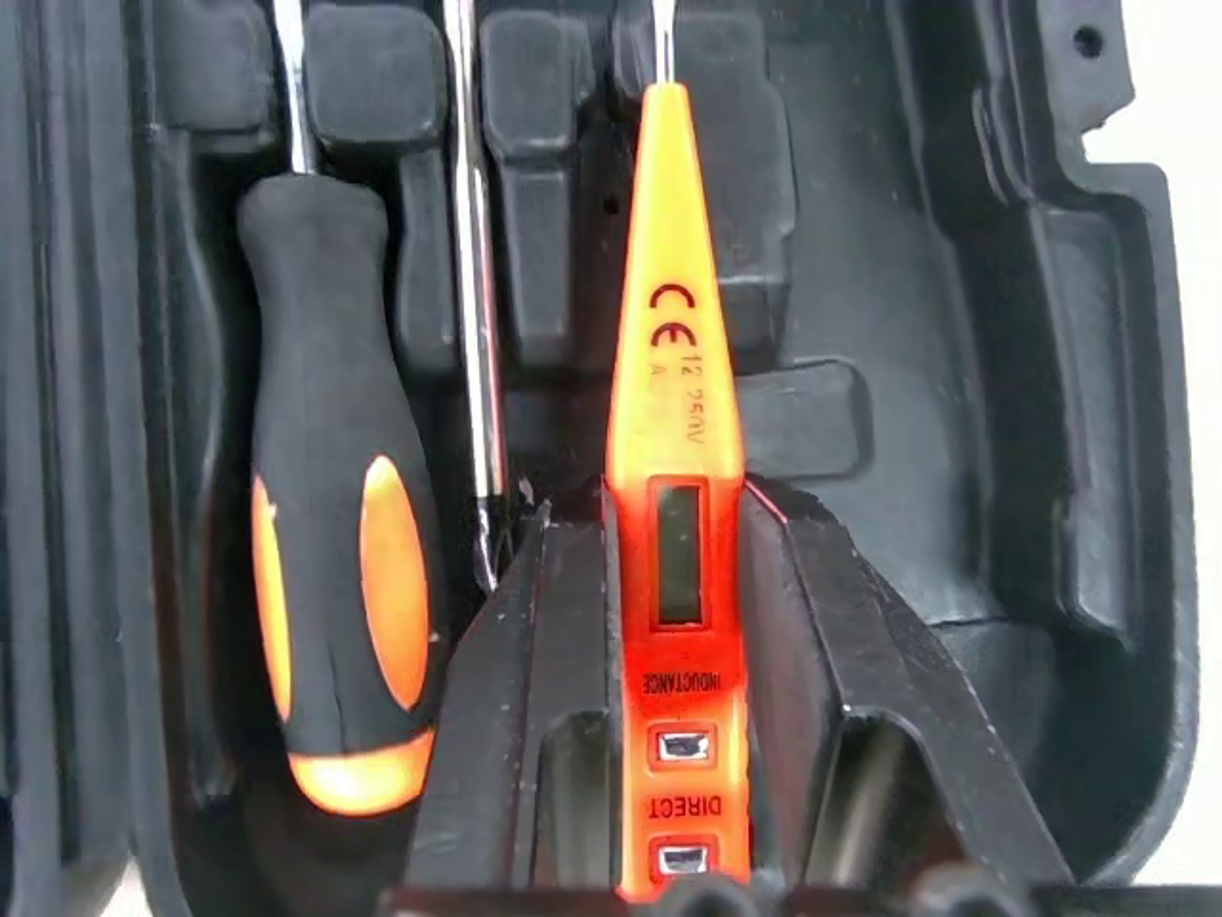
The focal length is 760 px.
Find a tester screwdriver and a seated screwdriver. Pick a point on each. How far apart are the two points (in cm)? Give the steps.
Tester screwdriver: at (661, 514), depth ~ 8.8 cm
Seated screwdriver: at (335, 553), depth ~ 9.2 cm
Offset in the image plane ~ 4.0 cm
Depth offset = 9.2 - 8.8 = 0.4 cm
Distance = sqrt(offset in the image plane**2 + depth offset**2) = sqrt(4.0**2 + 0.4**2) = 4.0 cm
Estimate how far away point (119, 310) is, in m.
0.090
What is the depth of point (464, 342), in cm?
10.1
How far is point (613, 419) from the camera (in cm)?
9.0
